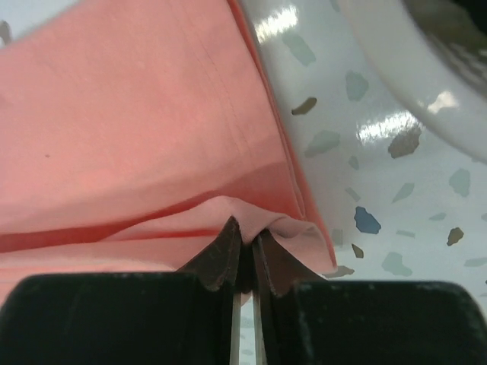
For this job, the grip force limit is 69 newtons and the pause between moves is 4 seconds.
Operator: What's the distance from the claw tips to the spot located at column 128, row 137? In centimetres, please.
Robot: 9.1
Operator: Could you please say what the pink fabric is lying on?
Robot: The pink fabric is lying on a pale, speckled surface.
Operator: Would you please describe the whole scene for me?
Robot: A plain salmon-pink cloth lies on a pale surface with grey, brown and dark speckles. The black gripper at the bottom is pinching a fold of the cloth. Part of a white, curved object is visible in the upper right corner.
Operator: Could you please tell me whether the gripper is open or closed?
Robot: Closed, pinching some fabric
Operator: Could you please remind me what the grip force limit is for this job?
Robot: The grip force limit is 69 newtons.
